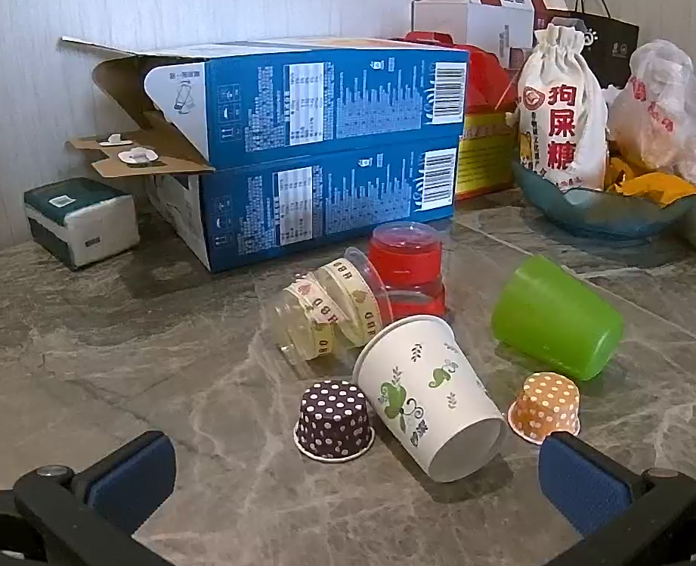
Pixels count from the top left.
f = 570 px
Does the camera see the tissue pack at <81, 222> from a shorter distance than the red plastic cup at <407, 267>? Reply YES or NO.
NO.

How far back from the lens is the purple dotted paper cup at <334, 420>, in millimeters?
317 mm.

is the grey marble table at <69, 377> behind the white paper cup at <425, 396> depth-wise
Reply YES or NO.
YES.

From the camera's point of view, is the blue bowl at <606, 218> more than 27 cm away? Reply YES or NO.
YES.

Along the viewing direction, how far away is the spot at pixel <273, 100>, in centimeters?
49.2 cm.

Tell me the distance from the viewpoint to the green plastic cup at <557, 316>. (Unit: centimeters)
37.7 cm.

